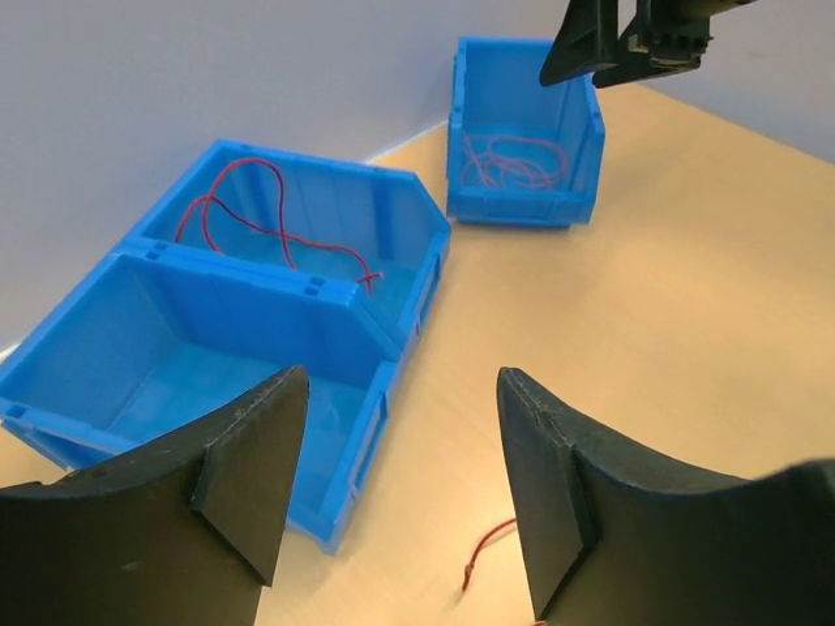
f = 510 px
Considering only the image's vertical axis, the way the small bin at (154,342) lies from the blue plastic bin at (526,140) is down.
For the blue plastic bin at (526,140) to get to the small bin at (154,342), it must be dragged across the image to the left.
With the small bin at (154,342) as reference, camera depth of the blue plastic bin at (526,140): farther.
